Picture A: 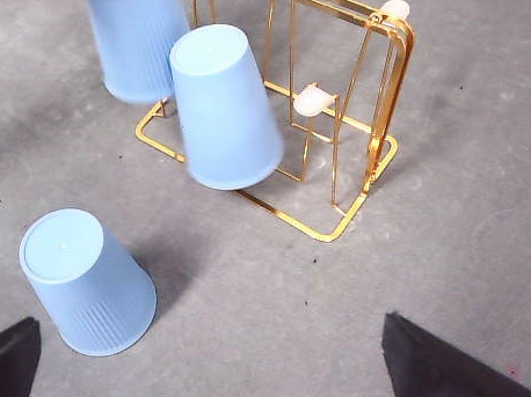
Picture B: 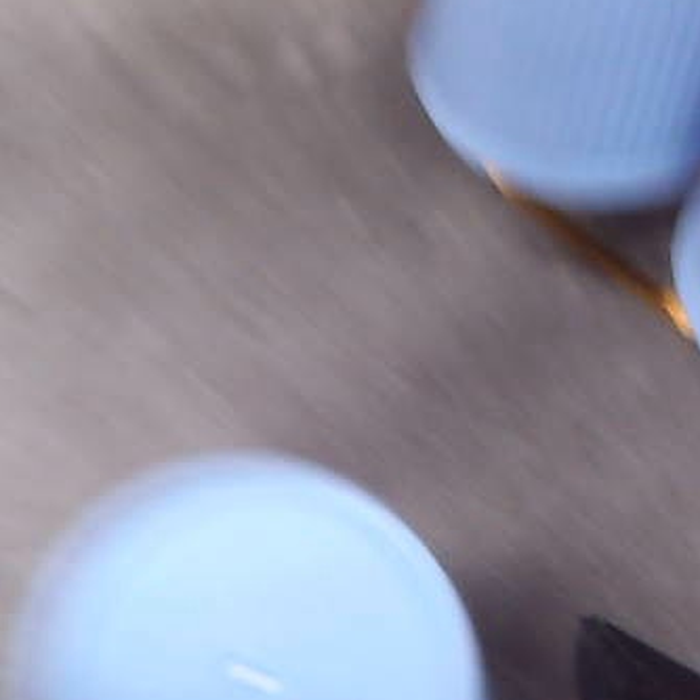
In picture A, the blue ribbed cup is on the left.
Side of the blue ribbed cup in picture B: right.
